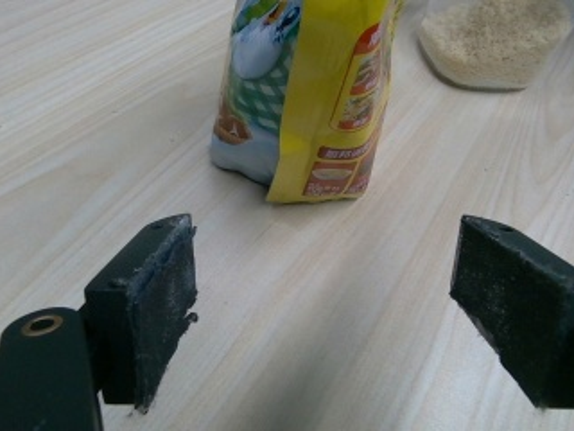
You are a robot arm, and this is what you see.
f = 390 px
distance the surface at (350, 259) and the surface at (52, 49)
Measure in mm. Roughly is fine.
210
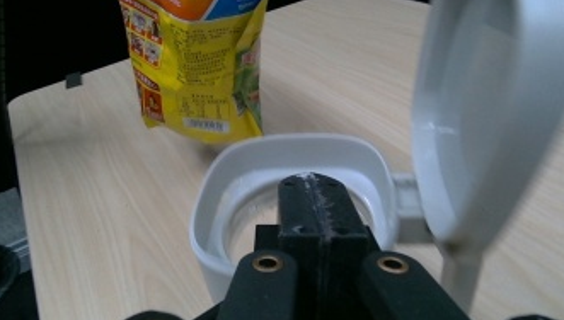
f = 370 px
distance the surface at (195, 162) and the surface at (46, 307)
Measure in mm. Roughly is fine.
159
